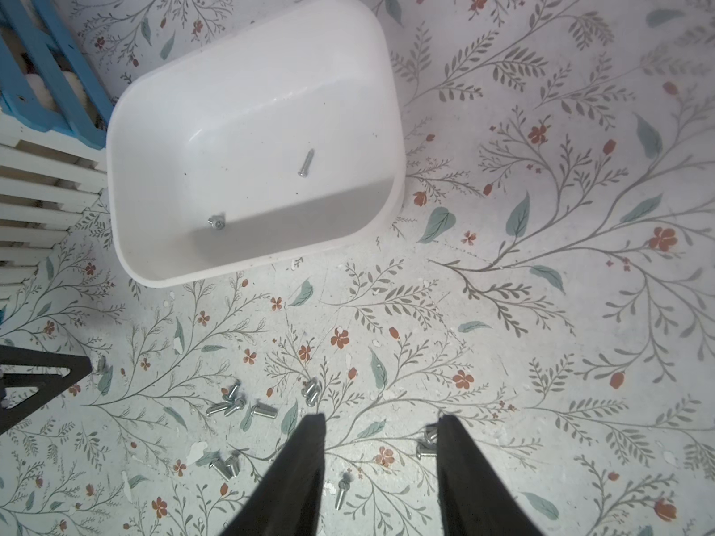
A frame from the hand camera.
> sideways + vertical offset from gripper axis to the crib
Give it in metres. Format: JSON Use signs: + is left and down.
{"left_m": 0.322, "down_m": -0.040}
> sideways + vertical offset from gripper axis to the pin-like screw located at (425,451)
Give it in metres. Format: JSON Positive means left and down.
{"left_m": -0.036, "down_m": 0.143}
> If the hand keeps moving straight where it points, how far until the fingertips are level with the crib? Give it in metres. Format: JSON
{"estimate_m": 0.217}
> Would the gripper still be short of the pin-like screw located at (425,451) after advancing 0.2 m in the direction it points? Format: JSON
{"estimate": false}
